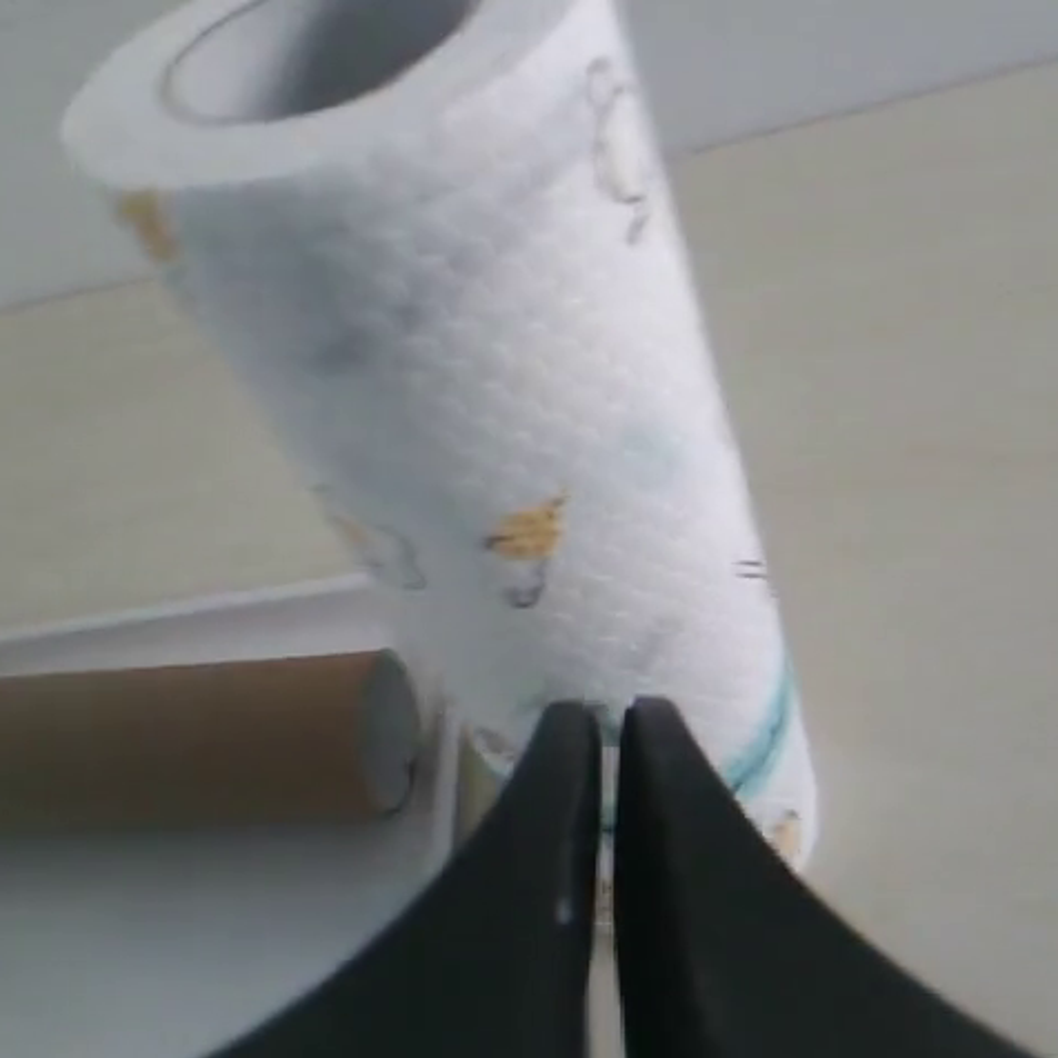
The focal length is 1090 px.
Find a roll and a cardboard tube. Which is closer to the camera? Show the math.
Roll: pixel (405, 205), depth ≈ 14.0 cm
Cardboard tube: pixel (305, 739), depth ≈ 32.8 cm
Compare the depths: 14.0 < 32.8
Closer to the camera: roll
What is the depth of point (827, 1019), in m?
0.064
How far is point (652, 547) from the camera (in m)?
0.198
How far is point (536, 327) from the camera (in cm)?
15.9
